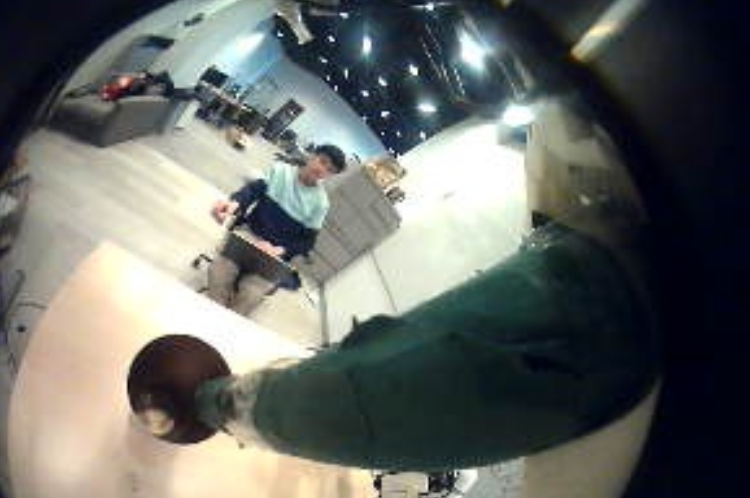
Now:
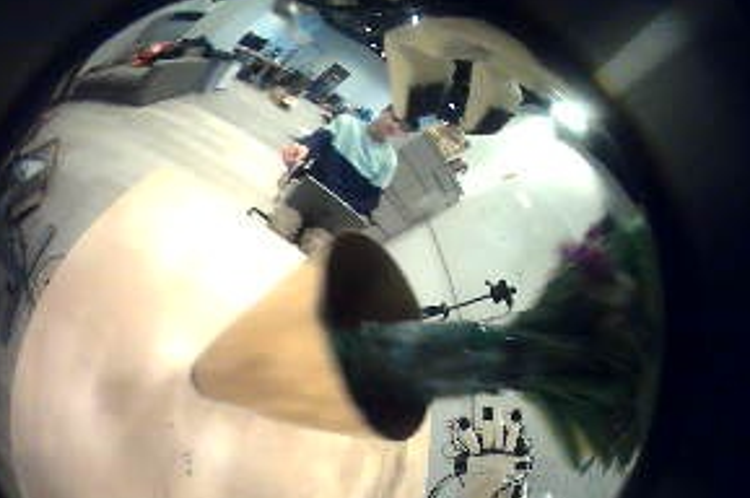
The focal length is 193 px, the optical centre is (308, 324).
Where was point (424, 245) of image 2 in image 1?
[367, 273]
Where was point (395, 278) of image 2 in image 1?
[211, 353]
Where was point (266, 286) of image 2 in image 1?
hidden
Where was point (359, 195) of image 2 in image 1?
[294, 239]
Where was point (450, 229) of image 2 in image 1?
[391, 255]
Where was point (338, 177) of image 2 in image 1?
[273, 223]
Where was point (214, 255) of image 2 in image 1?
[144, 320]
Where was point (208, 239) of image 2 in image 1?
[140, 308]
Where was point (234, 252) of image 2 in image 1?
[161, 316]
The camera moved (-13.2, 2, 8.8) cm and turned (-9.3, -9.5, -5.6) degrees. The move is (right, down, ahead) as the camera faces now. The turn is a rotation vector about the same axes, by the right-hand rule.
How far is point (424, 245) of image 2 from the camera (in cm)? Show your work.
In image 1: (367, 273)
Lens distortion: too large to triangulate
Depth by eye ≈ 172.1 cm
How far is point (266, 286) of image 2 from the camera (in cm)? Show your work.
In image 1: hidden, so can't triangulate
Depth by eye ≈ 37.2 cm
